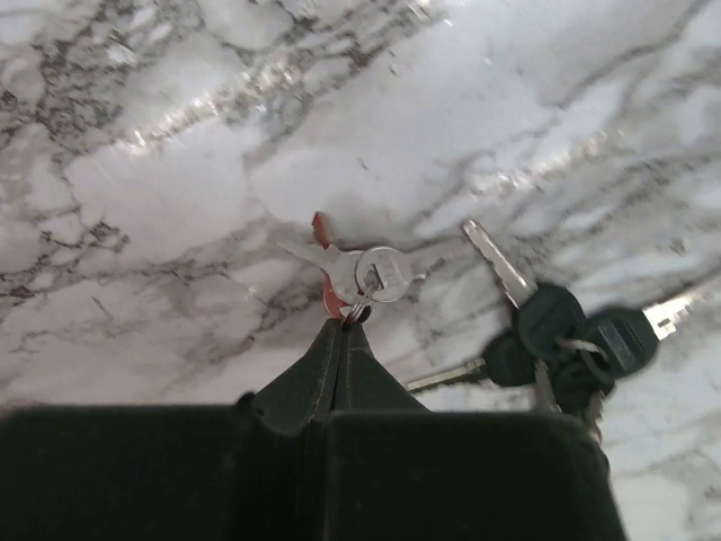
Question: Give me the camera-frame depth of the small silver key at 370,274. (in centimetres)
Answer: 14.7 cm.

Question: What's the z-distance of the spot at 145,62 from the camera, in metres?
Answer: 0.127 m.

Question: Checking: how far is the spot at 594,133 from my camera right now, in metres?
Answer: 0.140 m.

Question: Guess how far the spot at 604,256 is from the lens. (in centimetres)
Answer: 16.0 cm.

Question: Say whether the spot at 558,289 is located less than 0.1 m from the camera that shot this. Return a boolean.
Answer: False

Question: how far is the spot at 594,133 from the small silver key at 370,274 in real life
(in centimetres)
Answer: 8.5 cm.

